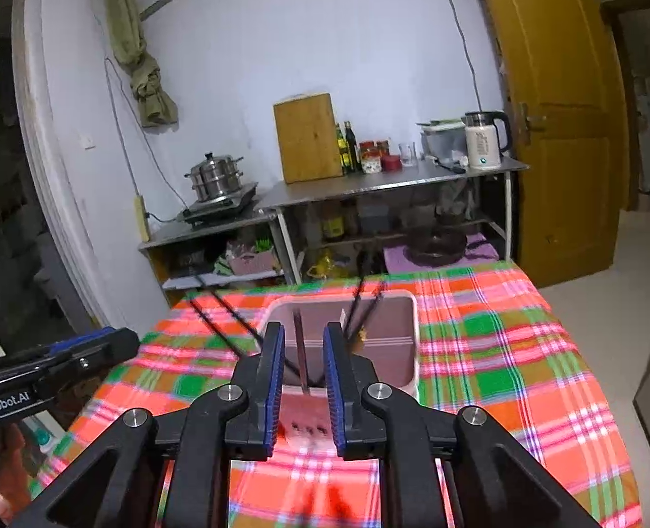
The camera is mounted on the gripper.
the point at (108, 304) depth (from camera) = 1147 mm
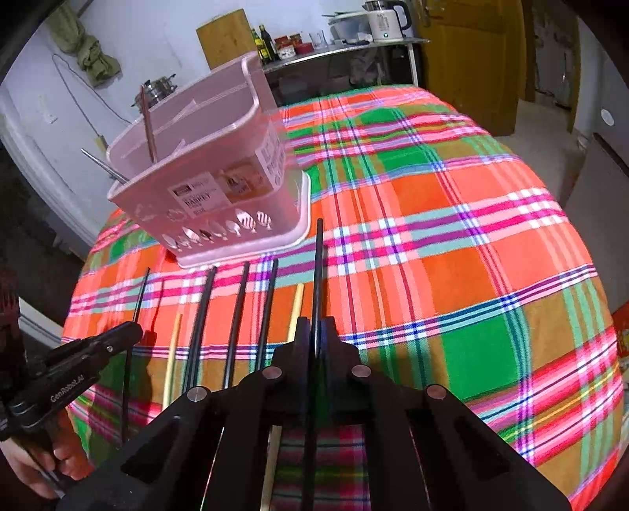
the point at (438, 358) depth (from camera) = 113 mm
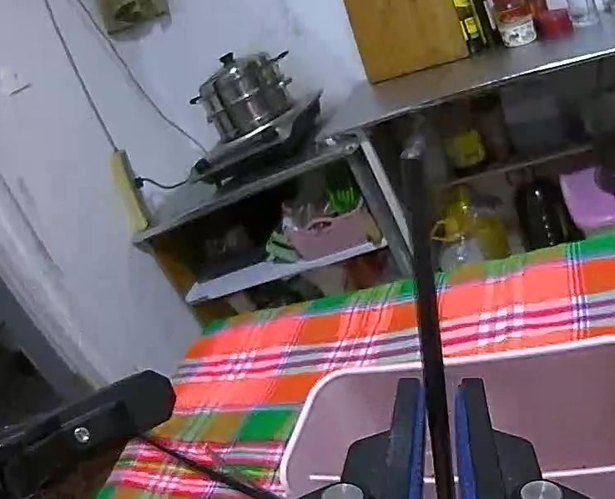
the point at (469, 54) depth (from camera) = 1298 mm
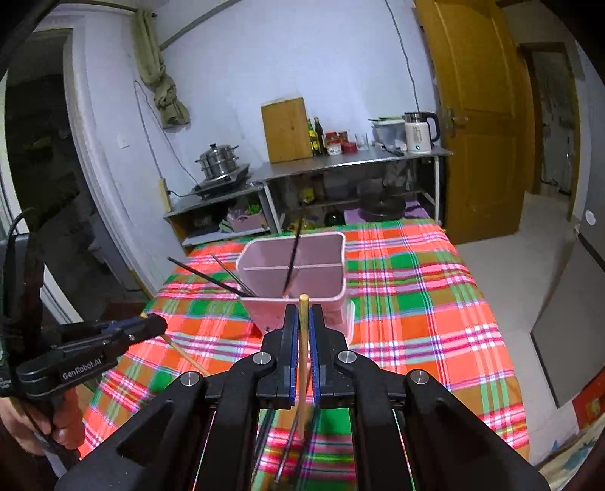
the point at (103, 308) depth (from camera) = 1716 mm
